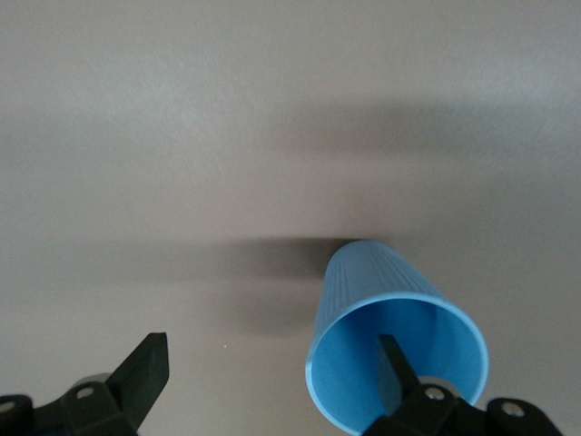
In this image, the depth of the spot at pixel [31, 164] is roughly 0.245 m.
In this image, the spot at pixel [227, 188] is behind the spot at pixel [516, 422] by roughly 0.156 m.
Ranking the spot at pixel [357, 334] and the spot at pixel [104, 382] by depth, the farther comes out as the spot at pixel [357, 334].
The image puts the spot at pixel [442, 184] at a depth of 0.243 m.
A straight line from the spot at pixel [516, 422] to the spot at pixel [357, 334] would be 0.155 m long.
